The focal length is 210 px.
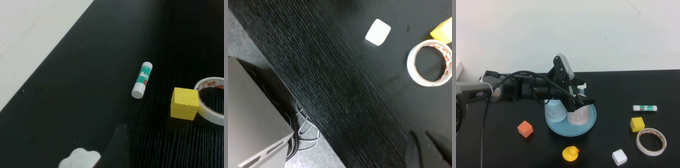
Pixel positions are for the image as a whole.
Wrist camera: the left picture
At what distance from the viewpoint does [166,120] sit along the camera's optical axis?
33.6cm

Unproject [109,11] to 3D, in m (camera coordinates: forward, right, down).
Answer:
(0.631, -0.008, -0.219)

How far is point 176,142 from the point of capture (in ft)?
1.01

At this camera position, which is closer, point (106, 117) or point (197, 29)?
point (106, 117)

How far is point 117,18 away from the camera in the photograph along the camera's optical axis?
1.963ft

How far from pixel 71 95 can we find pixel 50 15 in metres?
0.20

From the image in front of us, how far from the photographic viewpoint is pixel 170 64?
437 mm

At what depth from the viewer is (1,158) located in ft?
0.99

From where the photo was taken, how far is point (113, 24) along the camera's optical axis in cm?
57.4

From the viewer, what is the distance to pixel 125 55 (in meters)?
0.47

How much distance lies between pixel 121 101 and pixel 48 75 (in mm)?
162

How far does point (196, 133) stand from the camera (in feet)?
1.04

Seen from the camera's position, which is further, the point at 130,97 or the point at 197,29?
the point at 197,29

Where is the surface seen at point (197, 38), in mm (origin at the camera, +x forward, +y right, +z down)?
(503, 198, -111)

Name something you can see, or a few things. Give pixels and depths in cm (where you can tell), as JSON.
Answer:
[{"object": "yellow cube", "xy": [184, 103], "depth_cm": 32.1}, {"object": "glue stick", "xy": [142, 79], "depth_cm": 37.7}, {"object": "white flower-shaped cap", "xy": [79, 159]}, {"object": "black table", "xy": [88, 88], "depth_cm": 39.8}]

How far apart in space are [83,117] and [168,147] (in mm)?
271

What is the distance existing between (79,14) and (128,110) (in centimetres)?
35.4

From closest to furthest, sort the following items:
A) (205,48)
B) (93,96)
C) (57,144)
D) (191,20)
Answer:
(57,144) → (93,96) → (205,48) → (191,20)
